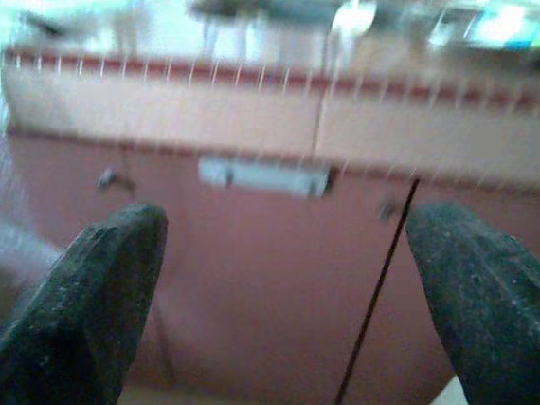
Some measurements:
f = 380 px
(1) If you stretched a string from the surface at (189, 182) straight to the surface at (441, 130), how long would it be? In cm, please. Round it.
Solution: 26 cm
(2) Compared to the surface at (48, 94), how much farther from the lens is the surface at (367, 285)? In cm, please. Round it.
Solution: 18 cm
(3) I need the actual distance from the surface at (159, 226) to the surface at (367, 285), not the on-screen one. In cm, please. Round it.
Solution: 44 cm
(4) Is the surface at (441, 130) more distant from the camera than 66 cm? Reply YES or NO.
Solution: NO
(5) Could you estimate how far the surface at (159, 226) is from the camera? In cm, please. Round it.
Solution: 10 cm
